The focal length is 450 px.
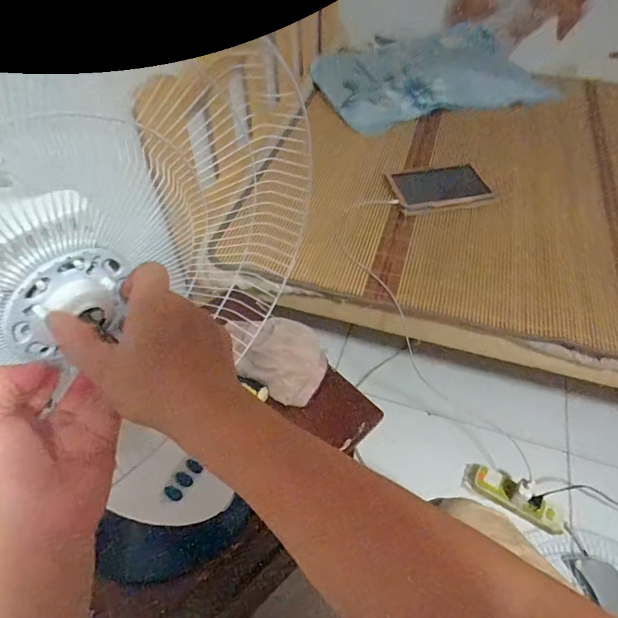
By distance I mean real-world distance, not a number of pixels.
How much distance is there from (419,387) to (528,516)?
353 millimetres

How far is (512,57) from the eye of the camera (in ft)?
4.737

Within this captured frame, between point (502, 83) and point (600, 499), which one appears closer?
point (600, 499)

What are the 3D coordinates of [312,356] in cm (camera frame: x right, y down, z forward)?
(0.5, 6.7, 62.8)

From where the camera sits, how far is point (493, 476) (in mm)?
957

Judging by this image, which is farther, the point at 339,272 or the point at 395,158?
the point at 395,158

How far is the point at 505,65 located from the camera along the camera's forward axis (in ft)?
4.704

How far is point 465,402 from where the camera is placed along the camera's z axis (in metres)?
1.067

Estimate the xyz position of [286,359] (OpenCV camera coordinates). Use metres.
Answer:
(-0.030, 0.068, 0.604)

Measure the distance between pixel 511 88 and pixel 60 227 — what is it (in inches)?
59.14

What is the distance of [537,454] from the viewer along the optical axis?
3.472 feet

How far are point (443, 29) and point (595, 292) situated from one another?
1109mm

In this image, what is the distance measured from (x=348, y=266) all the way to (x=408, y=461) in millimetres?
543

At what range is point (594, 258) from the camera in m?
0.876

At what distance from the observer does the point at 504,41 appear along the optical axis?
1445mm

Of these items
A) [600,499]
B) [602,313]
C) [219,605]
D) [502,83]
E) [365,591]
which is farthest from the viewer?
[502,83]

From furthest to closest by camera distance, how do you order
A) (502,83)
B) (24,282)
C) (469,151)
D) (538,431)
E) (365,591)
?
1. (502,83)
2. (469,151)
3. (538,431)
4. (24,282)
5. (365,591)

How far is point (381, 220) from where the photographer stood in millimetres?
1008

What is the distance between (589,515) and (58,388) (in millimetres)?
1035

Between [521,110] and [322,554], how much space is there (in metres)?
1.407

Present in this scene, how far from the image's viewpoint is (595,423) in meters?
1.124

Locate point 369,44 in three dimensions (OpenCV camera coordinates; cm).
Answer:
(19.3, -83.5, 141.0)

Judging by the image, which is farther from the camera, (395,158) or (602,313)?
(395,158)
